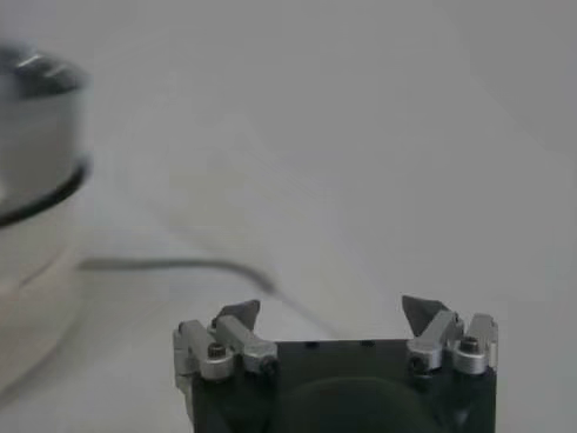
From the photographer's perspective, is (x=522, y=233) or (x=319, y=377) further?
(x=522, y=233)

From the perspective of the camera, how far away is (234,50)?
477 millimetres

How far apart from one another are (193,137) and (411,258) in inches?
12.63

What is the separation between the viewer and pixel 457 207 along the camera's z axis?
360mm

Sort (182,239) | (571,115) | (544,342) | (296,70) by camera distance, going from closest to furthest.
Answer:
(571,115)
(544,342)
(296,70)
(182,239)

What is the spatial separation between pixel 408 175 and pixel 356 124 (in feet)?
0.245

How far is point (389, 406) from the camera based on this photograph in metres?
0.121

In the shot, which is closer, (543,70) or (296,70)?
(543,70)

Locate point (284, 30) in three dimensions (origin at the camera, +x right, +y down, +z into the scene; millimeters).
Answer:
(-3, -201, 424)

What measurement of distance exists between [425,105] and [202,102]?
28.8cm

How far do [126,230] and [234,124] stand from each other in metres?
0.199

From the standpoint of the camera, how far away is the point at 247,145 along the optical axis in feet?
1.618

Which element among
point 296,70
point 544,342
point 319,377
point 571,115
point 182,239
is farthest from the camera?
point 182,239

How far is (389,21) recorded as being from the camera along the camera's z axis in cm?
35.2

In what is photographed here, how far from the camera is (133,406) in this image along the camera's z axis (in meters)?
0.315

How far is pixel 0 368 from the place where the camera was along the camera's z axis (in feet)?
1.056

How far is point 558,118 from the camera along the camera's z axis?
0.311m

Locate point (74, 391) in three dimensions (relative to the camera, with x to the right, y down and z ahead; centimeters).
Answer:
(-16.6, 13.6, 31.7)

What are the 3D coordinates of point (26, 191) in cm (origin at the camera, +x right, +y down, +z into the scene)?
(-16.4, -1.6, 26.1)

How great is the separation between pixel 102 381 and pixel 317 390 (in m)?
0.265

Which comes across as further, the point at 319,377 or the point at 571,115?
the point at 571,115

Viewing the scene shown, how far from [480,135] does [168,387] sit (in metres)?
0.351

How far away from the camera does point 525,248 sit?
0.343 metres
